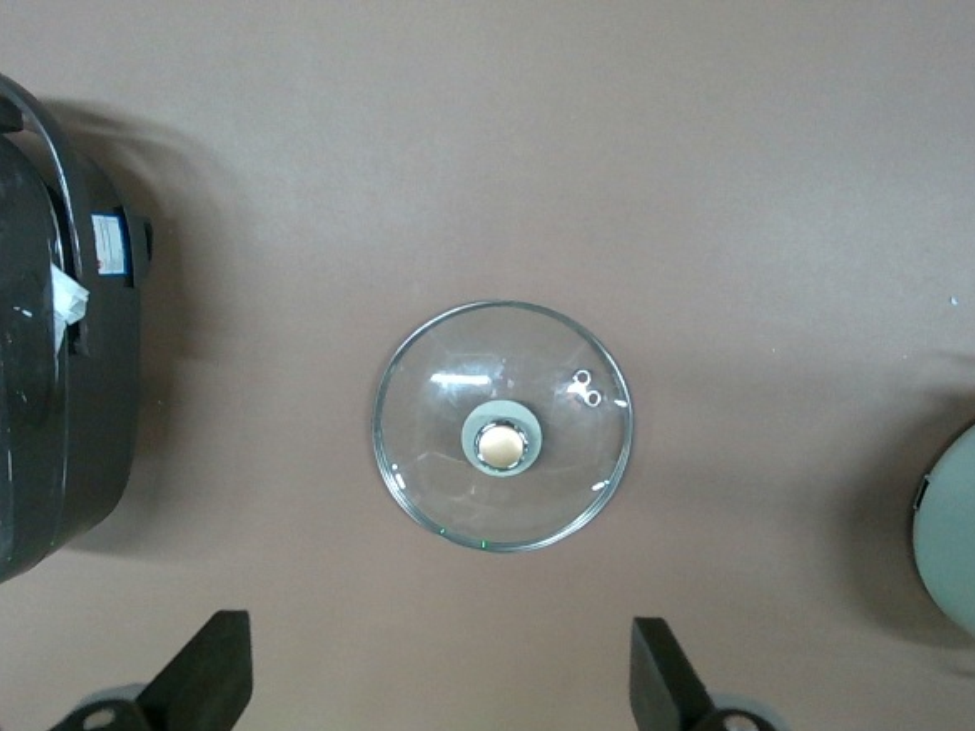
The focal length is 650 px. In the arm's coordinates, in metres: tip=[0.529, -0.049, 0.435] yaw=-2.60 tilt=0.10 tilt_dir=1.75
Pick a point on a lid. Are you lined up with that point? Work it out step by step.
Lid: at (505, 409)
Going straight down, the gripper lands at: (488, 387)
Gap right in the picture ≈ 0.015 m
Gap up in the picture ≈ -0.016 m
Picture right, in the arm's axes = (cos(yaw), sin(yaw)) = (cos(-2.60), sin(-2.60)) = (-0.857, -0.516)
Picture up, in the arm's axes = (-sin(yaw), cos(yaw)) = (0.516, -0.857)
Move = gap right × picture right + gap up × picture up = 0.015 × (-0.857, -0.516) + (-0.016) × (0.516, -0.857) = (-0.021, 0.006) m
Target = tip + move = (0.529, -0.049) + (-0.021, 0.006) = (0.508, -0.043) m
Length of the move = √((-0.021)² + 0.006²) = 0.022 m
Lined up (within 0.02 m)? 0.022 ≥ 0.02, so no
